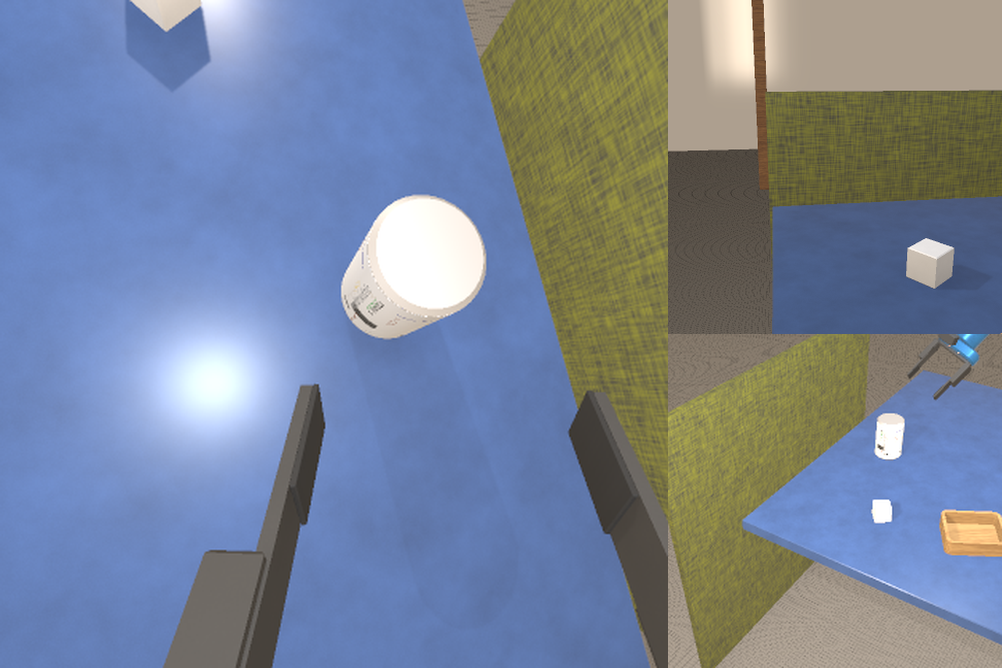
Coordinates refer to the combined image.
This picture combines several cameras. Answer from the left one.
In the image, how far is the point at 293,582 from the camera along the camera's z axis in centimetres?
30.3

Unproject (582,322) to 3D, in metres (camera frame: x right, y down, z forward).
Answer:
(0.411, -0.019, 0.625)

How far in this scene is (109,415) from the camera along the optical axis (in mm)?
305

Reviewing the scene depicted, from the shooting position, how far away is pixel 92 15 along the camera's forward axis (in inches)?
13.42

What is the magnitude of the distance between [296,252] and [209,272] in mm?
66

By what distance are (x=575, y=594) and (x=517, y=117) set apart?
70.6 centimetres

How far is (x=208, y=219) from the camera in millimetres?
331

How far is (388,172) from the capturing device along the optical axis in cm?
35.5

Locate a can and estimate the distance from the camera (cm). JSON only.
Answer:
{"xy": [414, 267], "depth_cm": 22.9}

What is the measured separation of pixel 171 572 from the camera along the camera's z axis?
0.296 m

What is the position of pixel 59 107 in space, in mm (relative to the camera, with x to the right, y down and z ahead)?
(-191, -162, 328)

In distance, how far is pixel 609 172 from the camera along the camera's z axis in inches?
20.38

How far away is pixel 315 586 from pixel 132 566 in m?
0.121

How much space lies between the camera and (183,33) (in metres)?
0.348
